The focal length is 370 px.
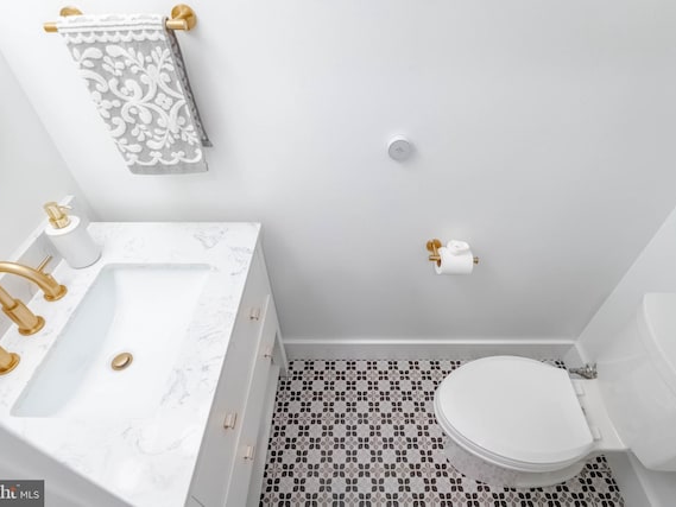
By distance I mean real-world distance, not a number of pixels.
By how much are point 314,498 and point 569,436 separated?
0.91m

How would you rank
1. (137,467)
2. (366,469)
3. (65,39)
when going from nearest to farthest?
(137,467)
(65,39)
(366,469)

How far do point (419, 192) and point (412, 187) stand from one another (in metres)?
0.03

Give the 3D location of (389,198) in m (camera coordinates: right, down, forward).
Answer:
(0.16, -0.17, 1.17)

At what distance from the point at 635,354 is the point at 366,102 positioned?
1.04 m

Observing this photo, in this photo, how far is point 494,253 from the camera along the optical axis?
1.33m

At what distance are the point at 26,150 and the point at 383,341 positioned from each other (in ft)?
4.68

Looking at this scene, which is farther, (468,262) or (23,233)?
(468,262)

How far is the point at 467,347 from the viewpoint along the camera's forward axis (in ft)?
5.62

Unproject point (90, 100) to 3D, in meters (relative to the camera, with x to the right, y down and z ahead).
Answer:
(-0.66, -0.41, 1.00)

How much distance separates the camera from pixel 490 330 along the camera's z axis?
165cm

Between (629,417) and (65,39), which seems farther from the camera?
(629,417)

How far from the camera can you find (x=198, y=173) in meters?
1.12

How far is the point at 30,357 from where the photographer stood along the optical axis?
33.3 inches

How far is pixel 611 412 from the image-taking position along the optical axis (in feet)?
3.79

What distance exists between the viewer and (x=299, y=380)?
1731 mm

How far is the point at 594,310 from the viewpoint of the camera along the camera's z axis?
1.53 meters

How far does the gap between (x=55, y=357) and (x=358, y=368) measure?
121 centimetres

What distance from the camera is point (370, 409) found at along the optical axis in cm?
163

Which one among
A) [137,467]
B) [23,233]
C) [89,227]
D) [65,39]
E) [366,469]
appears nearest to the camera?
[137,467]

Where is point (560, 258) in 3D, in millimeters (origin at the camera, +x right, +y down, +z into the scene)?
(804, 17, 1338)

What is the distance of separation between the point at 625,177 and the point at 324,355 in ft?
4.40
